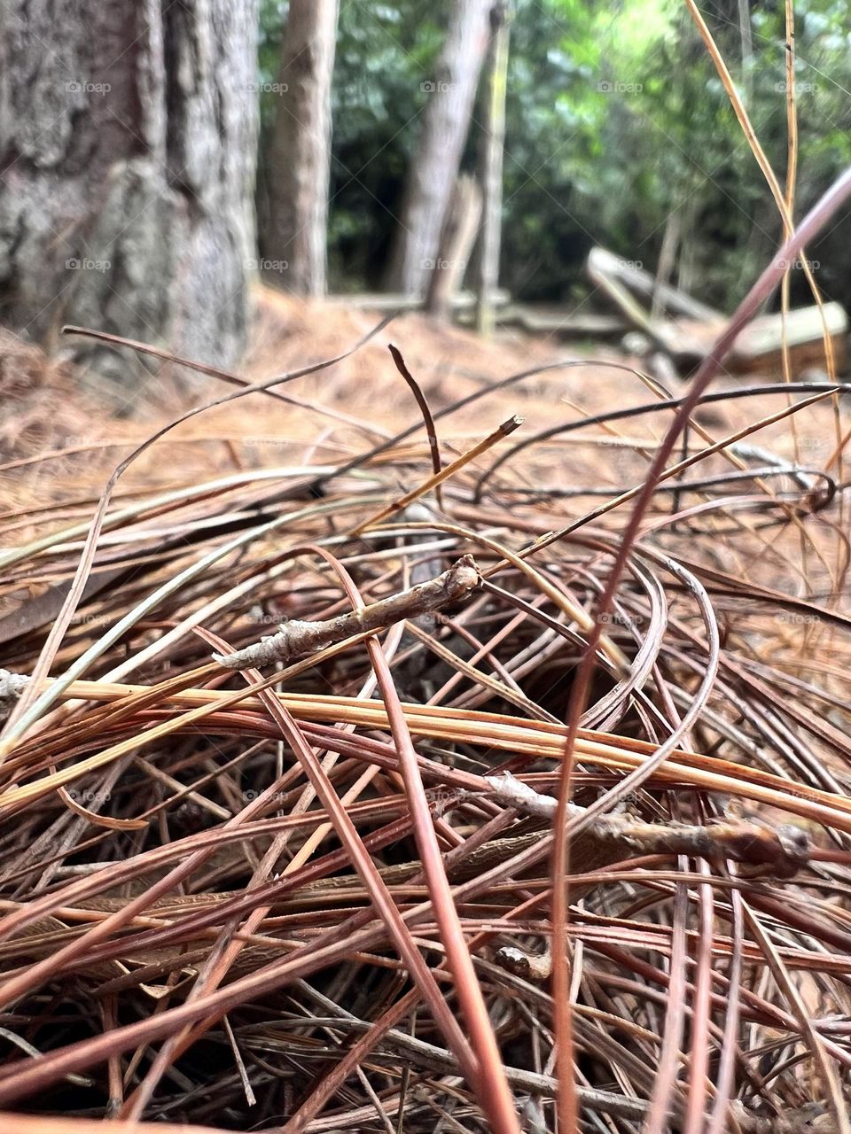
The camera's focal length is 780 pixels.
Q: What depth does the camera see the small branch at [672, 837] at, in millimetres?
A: approx. 75 mm
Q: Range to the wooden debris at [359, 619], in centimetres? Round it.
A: approx. 9 cm
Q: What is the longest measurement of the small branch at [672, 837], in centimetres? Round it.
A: approx. 3 cm
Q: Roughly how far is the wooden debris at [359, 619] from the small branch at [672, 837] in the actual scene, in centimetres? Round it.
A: approx. 4 cm
